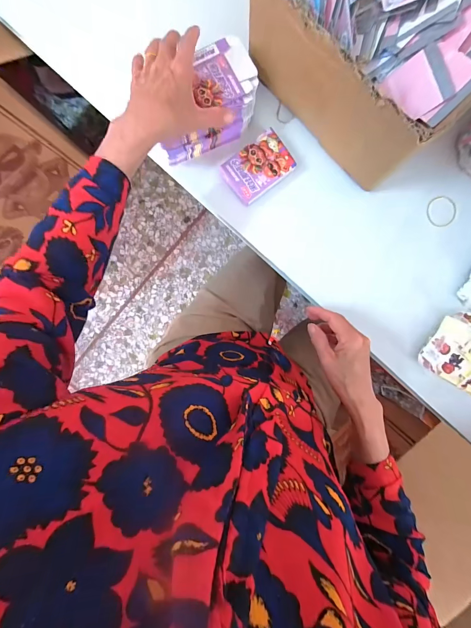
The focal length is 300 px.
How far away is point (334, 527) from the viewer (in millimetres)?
251

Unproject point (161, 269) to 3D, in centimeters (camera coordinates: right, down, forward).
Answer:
(-27.6, -16.6, 110.9)

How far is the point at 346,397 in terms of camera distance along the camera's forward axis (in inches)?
14.51

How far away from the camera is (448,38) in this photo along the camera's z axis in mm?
323

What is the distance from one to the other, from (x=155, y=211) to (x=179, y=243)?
0.460 feet

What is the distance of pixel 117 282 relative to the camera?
1105 millimetres

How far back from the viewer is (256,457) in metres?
0.267

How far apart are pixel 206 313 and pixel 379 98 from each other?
0.391 meters

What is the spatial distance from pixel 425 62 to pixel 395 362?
1.271 feet

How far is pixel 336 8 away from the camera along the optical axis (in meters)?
0.307

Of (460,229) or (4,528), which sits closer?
(4,528)

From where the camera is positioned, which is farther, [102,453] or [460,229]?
[460,229]

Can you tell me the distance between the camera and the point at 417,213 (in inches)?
17.69

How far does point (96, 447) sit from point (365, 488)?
1.107 feet

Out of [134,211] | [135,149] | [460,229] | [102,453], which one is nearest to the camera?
[102,453]

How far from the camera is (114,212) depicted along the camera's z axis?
32.5 centimetres

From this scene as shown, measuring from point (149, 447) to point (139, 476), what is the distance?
21 millimetres

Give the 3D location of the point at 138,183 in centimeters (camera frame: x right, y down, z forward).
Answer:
(-35.2, -47.4, 107.5)

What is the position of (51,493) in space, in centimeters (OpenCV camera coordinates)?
(-9.9, 9.7, 16.0)

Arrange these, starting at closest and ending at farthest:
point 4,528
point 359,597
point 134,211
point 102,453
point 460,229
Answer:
point 4,528
point 102,453
point 359,597
point 460,229
point 134,211

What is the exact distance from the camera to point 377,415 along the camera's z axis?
37.1cm

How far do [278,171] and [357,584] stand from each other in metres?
0.461

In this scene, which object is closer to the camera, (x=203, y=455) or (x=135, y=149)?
(x=203, y=455)
